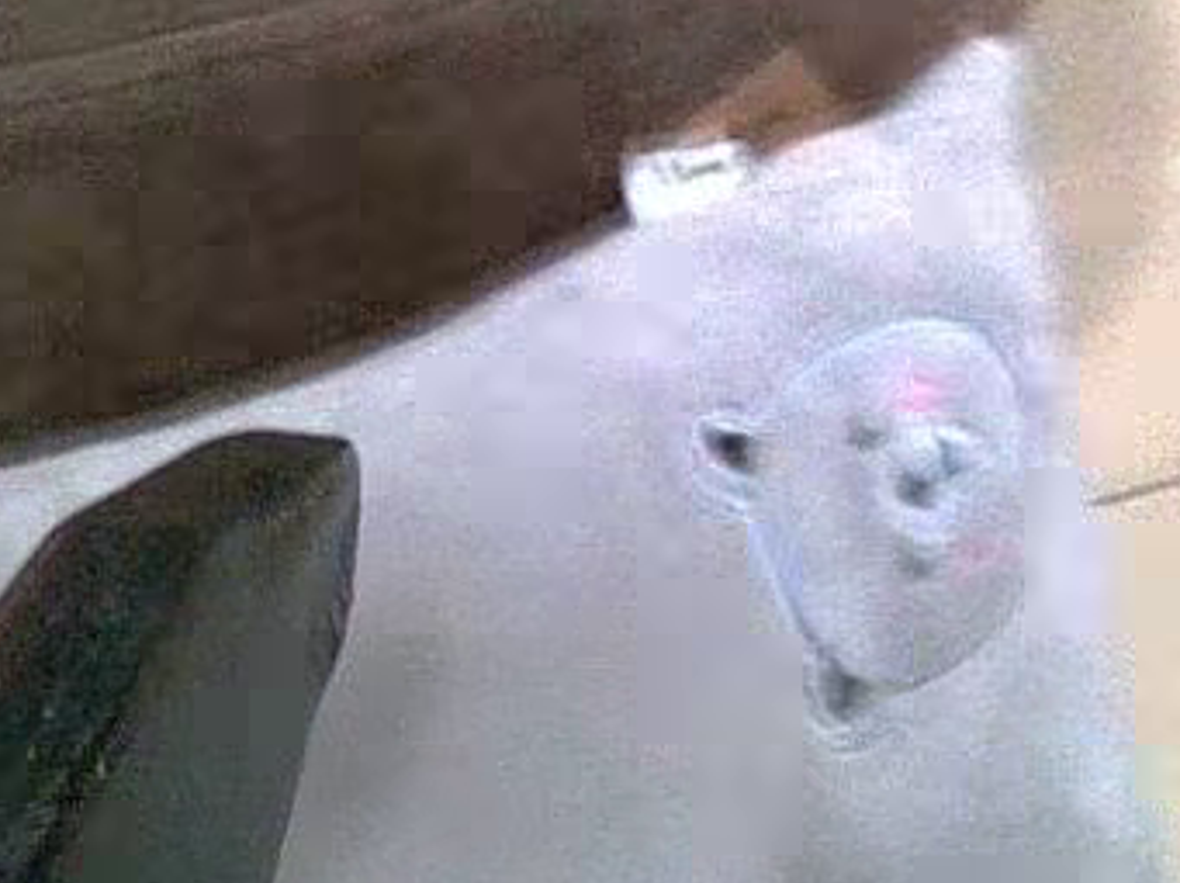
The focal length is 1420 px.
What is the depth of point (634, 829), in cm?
25.4
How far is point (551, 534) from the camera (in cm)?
25.8
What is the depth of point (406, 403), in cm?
26.1
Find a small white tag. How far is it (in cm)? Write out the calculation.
Position in the image: (666, 181)
Edges: (623, 191), (749, 170)
Size in pixels = sqrt((749 - 623)**2 + (191 - 170)**2) = 128 px
Real size ~ 2.7 cm
Distance = focal length * real size / size in pixels = 1420 * 2.7 / 128 = 30.0 cm
